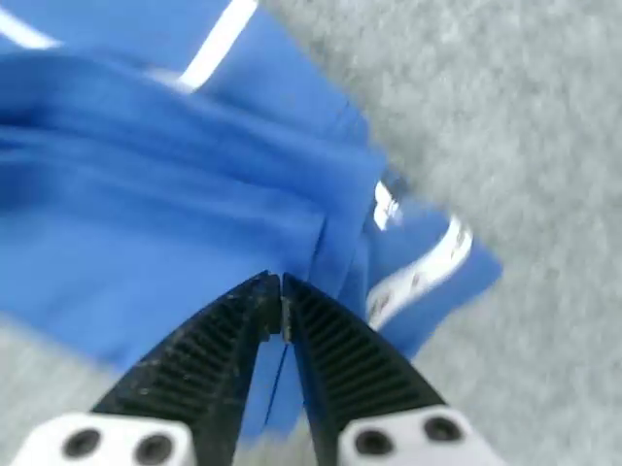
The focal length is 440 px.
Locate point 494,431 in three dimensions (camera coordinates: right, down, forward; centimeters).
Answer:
(7.7, 8.4, 18.2)

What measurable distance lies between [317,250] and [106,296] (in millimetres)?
67

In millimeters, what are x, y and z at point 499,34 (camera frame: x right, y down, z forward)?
(53, -54, 123)

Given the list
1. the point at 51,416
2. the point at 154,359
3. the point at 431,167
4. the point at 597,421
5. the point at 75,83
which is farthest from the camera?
the point at 597,421

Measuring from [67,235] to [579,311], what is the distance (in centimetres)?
17.6

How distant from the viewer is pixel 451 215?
0.14 m

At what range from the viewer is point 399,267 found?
0.14 m

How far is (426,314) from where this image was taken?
0.475 feet

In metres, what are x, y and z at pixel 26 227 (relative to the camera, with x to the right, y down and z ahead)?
(-0.081, 0.000, 0.129)

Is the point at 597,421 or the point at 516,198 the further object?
the point at 597,421

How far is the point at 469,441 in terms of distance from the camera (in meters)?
0.07

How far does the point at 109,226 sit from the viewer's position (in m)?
0.13

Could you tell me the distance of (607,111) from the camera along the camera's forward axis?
0.440 feet

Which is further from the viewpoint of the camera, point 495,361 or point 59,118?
point 495,361

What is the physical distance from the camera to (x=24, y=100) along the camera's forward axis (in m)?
0.12

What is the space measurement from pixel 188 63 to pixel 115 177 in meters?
0.04

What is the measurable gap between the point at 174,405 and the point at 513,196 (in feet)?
0.39

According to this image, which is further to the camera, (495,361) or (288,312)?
(495,361)

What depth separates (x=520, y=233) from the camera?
14.8 centimetres

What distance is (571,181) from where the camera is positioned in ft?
0.47

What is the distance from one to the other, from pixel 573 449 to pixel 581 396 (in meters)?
0.03

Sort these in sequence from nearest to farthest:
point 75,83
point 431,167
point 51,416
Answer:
point 75,83 → point 431,167 → point 51,416

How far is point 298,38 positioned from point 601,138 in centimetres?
9.8
